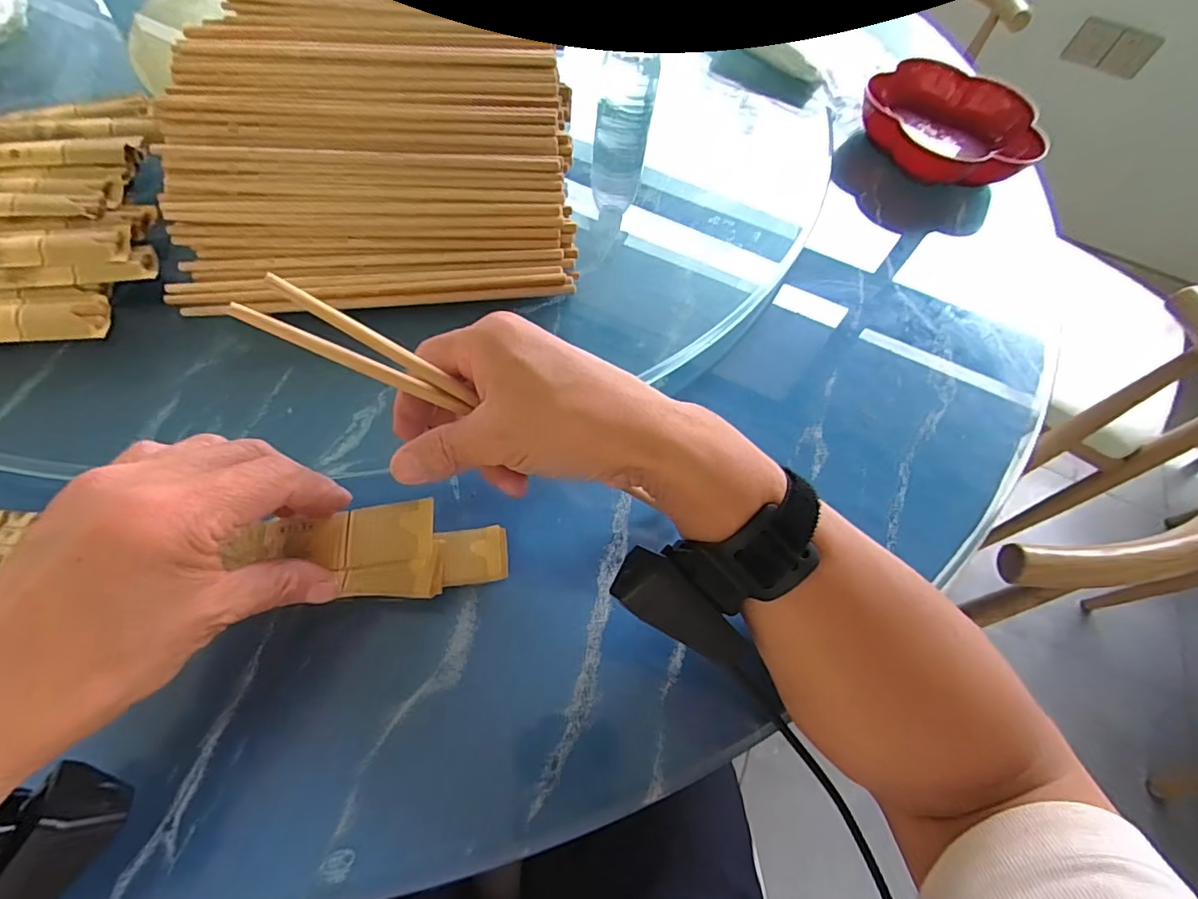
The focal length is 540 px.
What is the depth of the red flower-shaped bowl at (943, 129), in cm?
57.4
